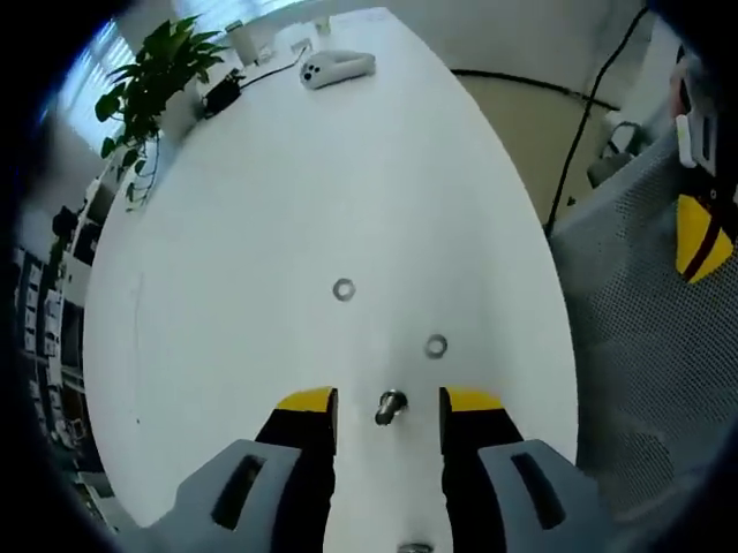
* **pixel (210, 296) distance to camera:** 22.3 centimetres
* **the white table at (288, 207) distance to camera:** 24.1 centimetres
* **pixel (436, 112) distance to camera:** 26.3 centimetres
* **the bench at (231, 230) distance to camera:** 24.6 centimetres
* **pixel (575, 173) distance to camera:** 96.0 centimetres
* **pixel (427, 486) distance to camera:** 14.4 centimetres
